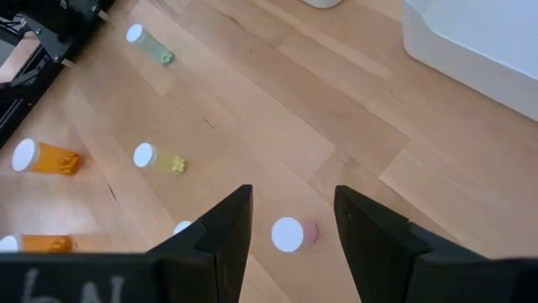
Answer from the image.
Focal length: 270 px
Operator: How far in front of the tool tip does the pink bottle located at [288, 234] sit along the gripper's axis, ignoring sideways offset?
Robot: The pink bottle located at [288, 234]: 7.8 cm.
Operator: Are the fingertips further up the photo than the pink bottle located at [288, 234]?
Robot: Yes.
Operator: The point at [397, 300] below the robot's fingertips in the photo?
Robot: Yes.
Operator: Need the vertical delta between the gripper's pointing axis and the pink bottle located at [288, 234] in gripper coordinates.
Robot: I'd say 7.8 cm down.
